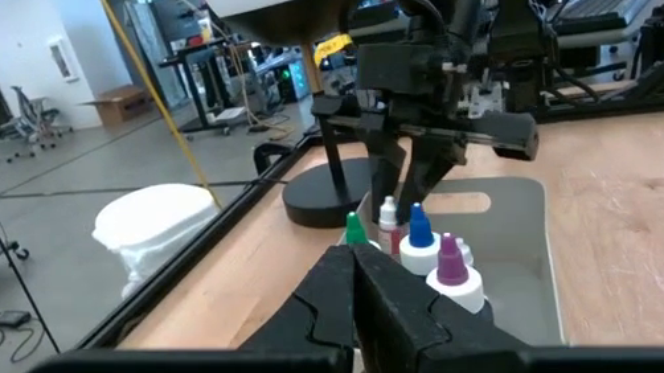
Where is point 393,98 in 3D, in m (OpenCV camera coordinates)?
(0.047, -0.068, 0.335)

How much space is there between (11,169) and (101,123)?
131.3 cm

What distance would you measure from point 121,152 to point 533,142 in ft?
16.559

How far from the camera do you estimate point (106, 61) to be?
18.888 feet

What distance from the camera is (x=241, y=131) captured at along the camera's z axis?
4.334 metres

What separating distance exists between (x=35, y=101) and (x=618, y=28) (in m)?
6.644

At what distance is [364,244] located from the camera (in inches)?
4.13

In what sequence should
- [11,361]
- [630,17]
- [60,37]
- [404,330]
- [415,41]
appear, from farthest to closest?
1. [60,37]
2. [11,361]
3. [630,17]
4. [415,41]
5. [404,330]

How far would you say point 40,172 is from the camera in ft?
15.422

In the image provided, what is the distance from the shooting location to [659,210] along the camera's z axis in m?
0.405

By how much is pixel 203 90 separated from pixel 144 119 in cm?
134.7

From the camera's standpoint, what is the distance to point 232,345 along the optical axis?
357 millimetres

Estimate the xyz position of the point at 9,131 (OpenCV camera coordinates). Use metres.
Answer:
(-4.346, -0.739, 5.475)

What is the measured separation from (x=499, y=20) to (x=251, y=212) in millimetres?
441

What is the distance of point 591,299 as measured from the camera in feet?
1.064

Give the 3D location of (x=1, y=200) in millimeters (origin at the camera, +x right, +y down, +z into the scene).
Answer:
(-3316, 141, 4083)

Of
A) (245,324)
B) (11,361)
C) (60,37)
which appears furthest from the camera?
(60,37)

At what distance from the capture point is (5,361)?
69.18 inches

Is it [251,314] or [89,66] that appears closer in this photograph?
[251,314]

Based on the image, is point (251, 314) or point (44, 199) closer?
point (251, 314)

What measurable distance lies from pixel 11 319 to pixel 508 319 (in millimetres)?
2535

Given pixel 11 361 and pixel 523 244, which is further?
pixel 11 361

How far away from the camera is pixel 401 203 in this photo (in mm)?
340
